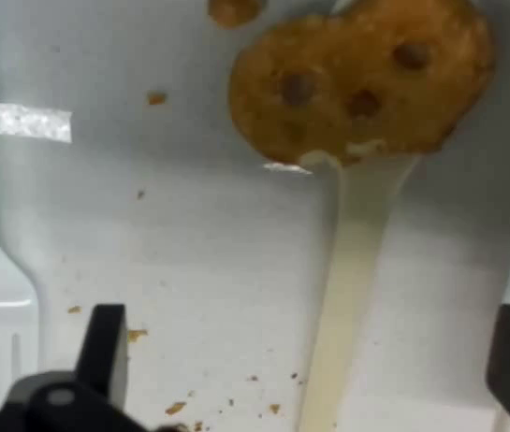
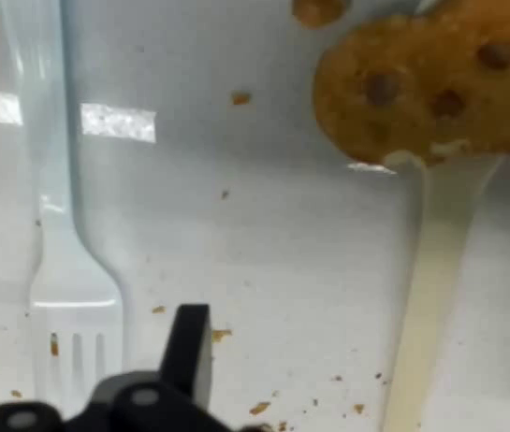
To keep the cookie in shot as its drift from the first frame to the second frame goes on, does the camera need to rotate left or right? right
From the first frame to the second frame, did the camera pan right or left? left
